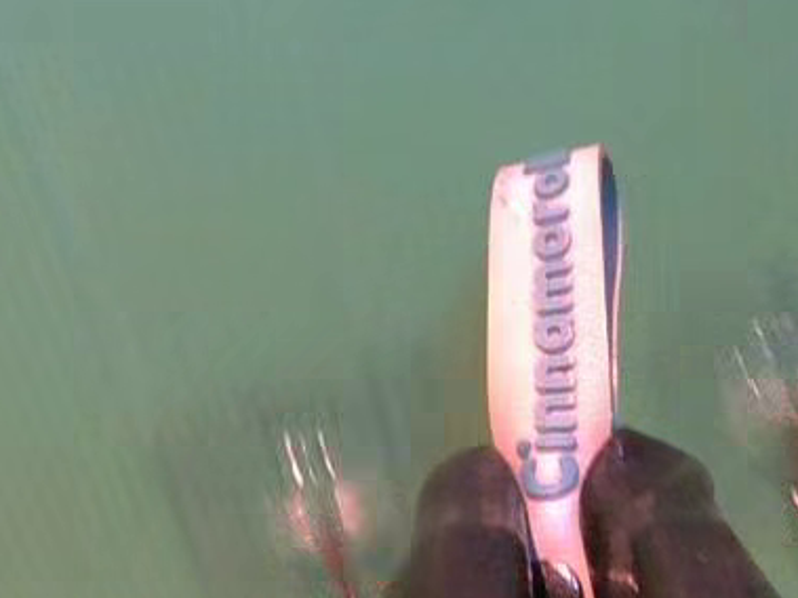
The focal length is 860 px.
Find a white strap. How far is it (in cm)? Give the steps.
Pixel: (554, 238)
Endpoints: (492, 429), (612, 431)
Apparent size = √((612 - 492)² + (431 - 429)²) = 120 px
Physical size ≈ 1.4 cm
Distance from the camera = focal length × physical size / apparent size = 860 × 1.4 / 120 = 10.0 cm
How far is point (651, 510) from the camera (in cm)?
8.1
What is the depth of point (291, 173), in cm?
12.6
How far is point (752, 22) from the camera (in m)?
0.13
